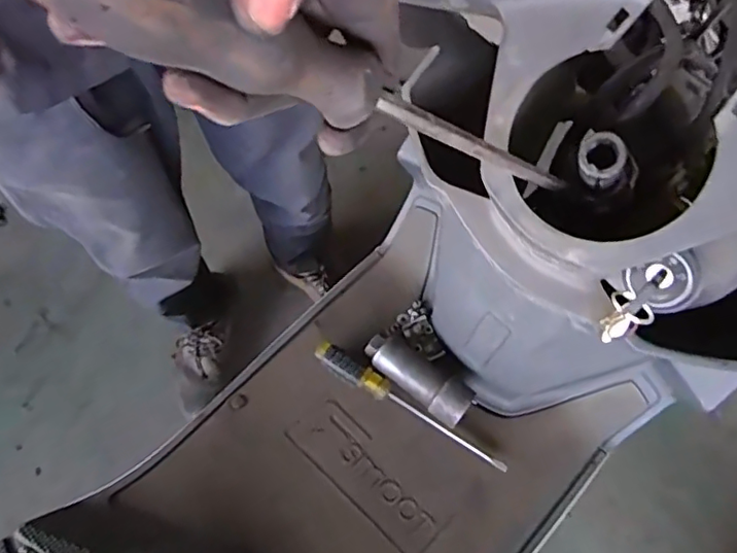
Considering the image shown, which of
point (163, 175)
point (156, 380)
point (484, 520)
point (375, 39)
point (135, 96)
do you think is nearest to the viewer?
point (375, 39)

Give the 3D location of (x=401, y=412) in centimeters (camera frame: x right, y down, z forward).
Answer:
(4.3, 17.3, 75.4)

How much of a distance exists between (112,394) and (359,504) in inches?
25.84

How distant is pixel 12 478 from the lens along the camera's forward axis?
109.8 cm

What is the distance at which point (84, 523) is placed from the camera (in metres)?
0.667

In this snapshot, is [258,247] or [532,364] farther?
[258,247]

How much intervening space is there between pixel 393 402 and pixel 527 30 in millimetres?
525

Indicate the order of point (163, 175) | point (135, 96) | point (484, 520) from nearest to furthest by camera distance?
point (135, 96), point (163, 175), point (484, 520)

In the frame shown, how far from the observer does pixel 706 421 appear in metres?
1.062

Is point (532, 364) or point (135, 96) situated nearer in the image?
point (135, 96)

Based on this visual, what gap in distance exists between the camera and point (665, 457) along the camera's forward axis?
3.472ft

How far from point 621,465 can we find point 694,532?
0.523 ft

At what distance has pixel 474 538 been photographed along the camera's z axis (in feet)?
2.288

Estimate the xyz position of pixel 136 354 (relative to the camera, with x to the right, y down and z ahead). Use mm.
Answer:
(-447, 153, 1183)

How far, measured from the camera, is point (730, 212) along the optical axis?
0.283 metres

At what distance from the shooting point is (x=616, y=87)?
40.9 cm

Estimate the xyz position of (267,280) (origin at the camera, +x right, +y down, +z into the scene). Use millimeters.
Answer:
(-192, 9, 1160)

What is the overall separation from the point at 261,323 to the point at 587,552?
2.360 ft

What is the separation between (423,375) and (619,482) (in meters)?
0.576

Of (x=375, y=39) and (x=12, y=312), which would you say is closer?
(x=375, y=39)

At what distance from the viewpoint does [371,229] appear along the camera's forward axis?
1247mm

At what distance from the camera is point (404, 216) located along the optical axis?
84.7cm

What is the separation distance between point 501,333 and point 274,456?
31.3cm
